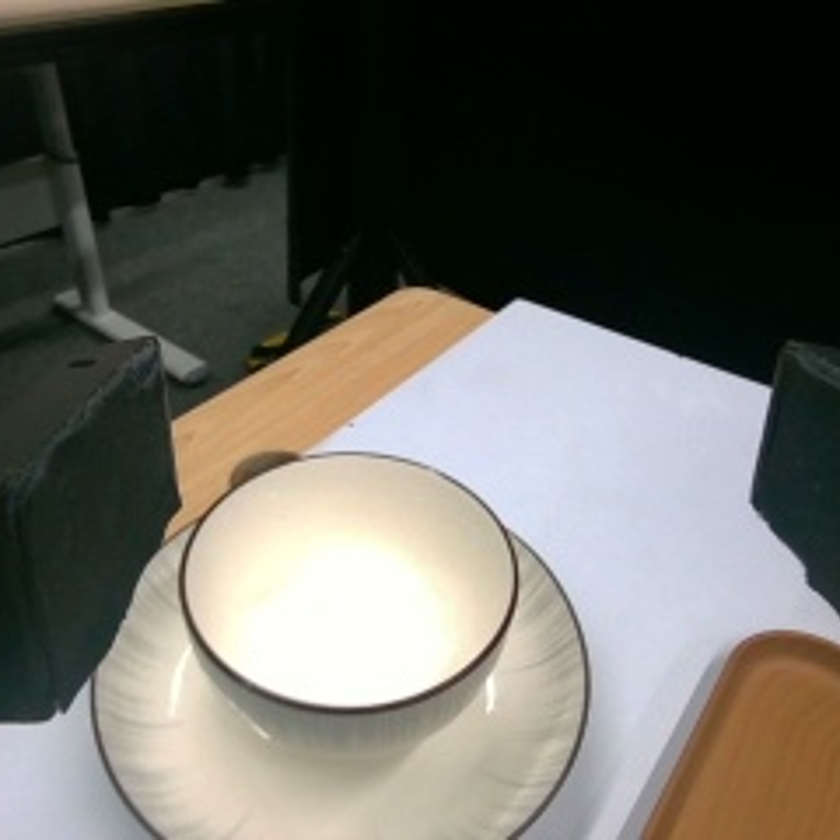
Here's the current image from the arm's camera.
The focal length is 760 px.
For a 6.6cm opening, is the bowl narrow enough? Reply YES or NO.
NO
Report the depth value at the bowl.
Approximately 29.4cm.
